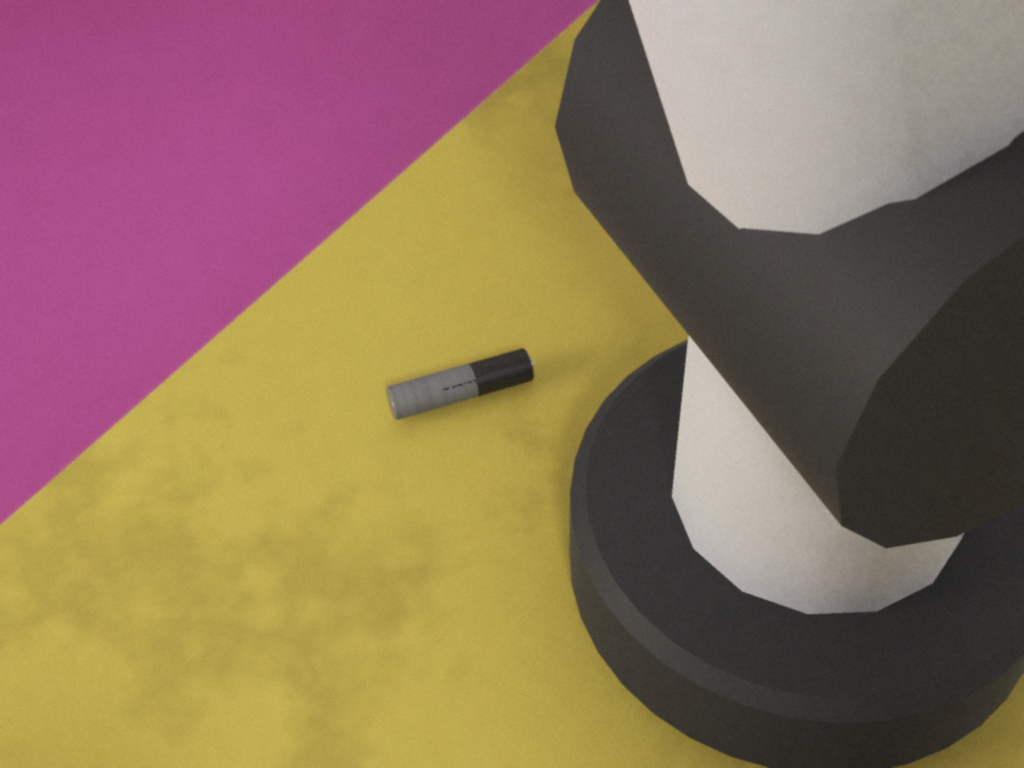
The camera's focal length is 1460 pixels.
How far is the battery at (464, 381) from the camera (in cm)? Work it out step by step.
Actual size ≈ 4.5 cm
Edges: (389, 403), (533, 362)
Apparent size = √((533 − 389)² + (403 − 362)²) = 150 px
Distance from the camera = focal length × actual size / apparent size = 1460 × 4.5 / 150 = 43.8 cm
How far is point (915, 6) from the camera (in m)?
0.21
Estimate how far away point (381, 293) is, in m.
0.47
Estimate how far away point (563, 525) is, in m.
0.41
